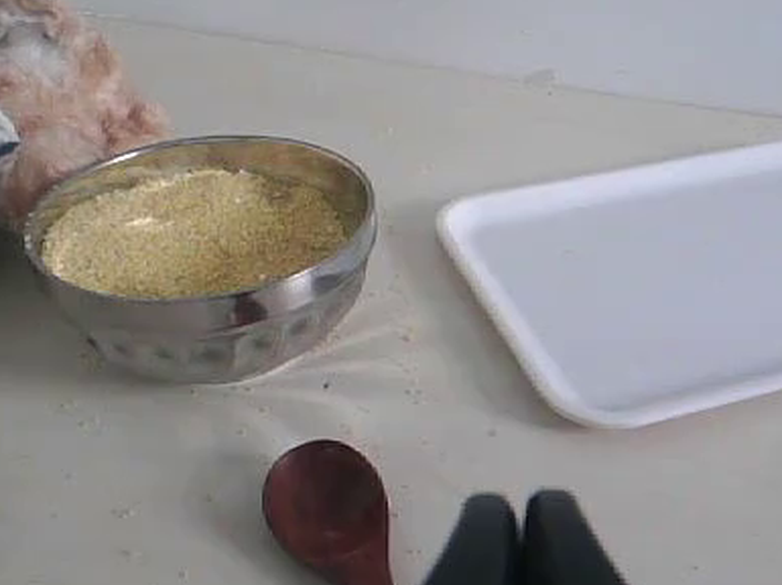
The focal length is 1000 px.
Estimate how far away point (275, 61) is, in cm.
73.1
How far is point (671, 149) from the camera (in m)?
0.619
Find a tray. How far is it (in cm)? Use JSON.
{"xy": [657, 293], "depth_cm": 48.3}
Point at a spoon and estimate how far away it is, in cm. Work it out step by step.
Position in the image: (321, 492)
Edge pixels: (309, 567), (385, 491)
Apparent size = sqrt((385 - 309)^2 + (567 - 491)^2) = 107 px
Actual size: about 3.9 cm
Distance from the camera = focal length * actual size / apparent size = 1000 * 3.9 / 107 = 36.4 cm
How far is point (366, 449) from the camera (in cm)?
39.2
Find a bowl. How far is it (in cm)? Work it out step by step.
Position in the image: (232, 338)
Edge pixels: (29, 260), (366, 260)
Apparent size = 366 - 29 = 337 px
Actual size: about 12.6 cm
Distance from the camera = focal length * actual size / apparent size = 1000 * 12.6 / 337 = 37.4 cm
